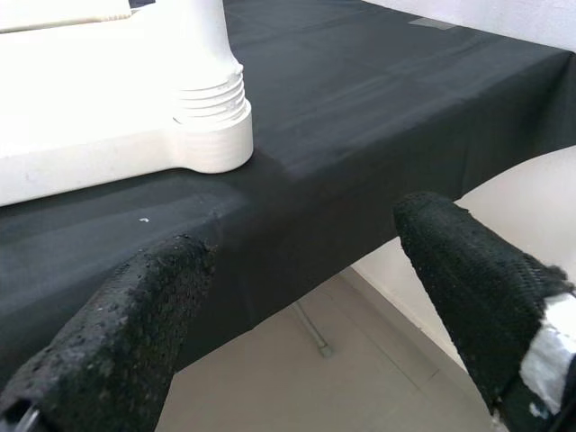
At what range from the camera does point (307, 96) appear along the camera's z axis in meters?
0.339

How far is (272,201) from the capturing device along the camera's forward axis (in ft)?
0.781

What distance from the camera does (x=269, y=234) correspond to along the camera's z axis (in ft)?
0.777

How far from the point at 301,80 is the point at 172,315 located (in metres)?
0.332

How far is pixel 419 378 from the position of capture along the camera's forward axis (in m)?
0.807

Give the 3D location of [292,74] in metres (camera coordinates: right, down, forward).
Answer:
(0.003, -0.148, 0.382)

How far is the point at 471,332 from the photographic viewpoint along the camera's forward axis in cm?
7.1

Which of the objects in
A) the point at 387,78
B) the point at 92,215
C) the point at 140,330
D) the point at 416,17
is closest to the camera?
the point at 140,330

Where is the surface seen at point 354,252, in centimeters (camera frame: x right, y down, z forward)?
(5.1, 2.9, 29.0)

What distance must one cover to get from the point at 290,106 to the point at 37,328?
24.4 cm

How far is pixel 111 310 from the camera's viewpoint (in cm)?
6.2

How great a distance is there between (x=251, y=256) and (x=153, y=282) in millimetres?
164

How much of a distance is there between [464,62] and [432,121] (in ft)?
0.433

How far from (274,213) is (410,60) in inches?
10.52

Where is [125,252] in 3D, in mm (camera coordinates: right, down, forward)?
(-91, 20, 202)

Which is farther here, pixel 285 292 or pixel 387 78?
pixel 387 78

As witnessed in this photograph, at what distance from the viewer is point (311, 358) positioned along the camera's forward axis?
83.1 cm

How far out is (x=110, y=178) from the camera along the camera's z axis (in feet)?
0.802

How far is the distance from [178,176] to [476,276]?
218 mm

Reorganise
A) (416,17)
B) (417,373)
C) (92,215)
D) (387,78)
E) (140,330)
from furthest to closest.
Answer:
(417,373) > (416,17) > (387,78) > (92,215) > (140,330)

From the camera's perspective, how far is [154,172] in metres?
0.255

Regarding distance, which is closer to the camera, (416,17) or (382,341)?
(416,17)

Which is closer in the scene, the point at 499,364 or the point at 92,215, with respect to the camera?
the point at 499,364
